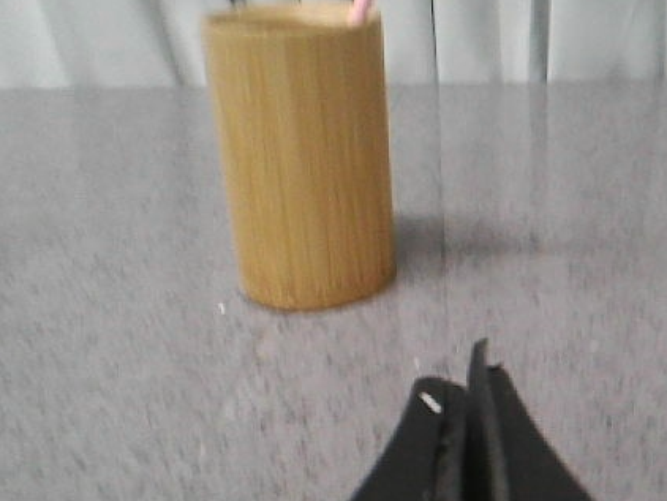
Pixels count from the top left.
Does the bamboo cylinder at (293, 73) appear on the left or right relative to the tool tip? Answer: left
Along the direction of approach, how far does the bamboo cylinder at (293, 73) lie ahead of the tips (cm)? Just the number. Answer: 22.9
